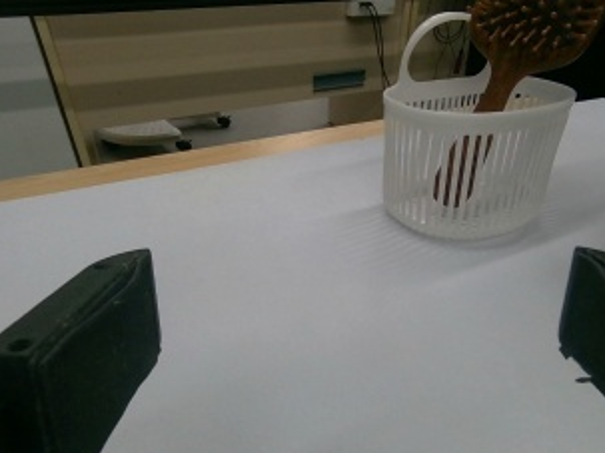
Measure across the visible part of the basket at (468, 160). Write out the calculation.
Physical size ≈ 12.0 cm
Edges: (384, 104), (554, 157)
Apparent size = sqrt((554 - 384)^2 + (157 - 104)^2) = 178 px
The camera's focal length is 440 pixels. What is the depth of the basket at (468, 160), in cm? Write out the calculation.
Depth = focal length * physical size / apparent size = 440 * 12.0 / 178 = 29.7 cm
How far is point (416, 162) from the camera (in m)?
0.29
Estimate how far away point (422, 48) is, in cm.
157.6
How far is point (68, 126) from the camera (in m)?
1.25
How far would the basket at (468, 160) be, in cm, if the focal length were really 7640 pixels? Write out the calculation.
Depth = focal length * physical size / apparent size = 7640 * 12.0 / 178 = 515.1 cm
